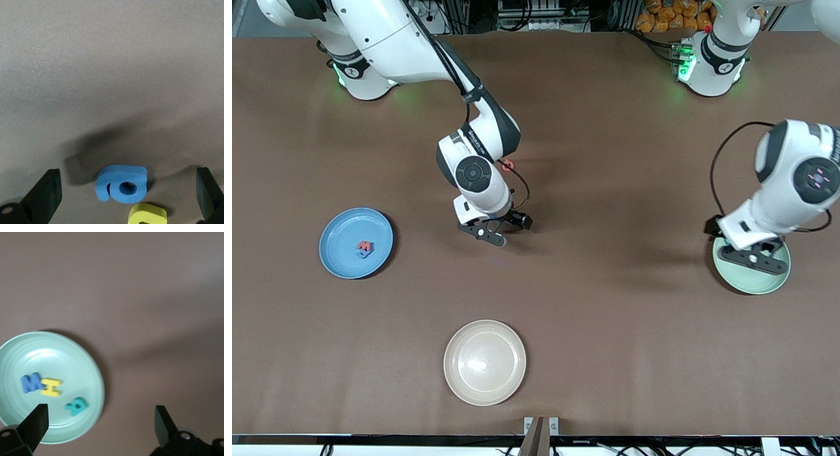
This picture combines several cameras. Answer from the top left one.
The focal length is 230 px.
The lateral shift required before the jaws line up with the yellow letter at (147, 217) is 12 millimeters right.
